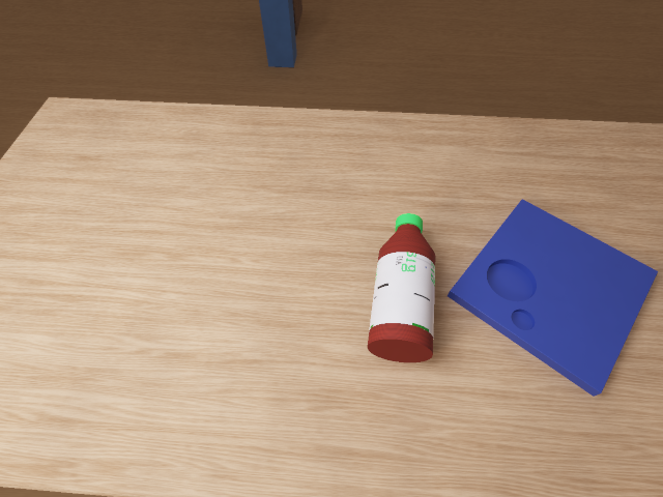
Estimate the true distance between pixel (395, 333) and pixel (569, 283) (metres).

0.22 meters.

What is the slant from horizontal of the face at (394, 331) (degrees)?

18°.

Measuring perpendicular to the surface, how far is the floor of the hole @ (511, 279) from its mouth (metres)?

0.01 meters.

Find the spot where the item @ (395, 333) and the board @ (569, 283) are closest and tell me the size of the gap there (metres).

0.02 meters.

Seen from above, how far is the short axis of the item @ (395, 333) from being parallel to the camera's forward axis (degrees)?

80°.

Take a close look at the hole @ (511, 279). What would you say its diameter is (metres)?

0.05 meters.

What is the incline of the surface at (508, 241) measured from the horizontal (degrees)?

0°.

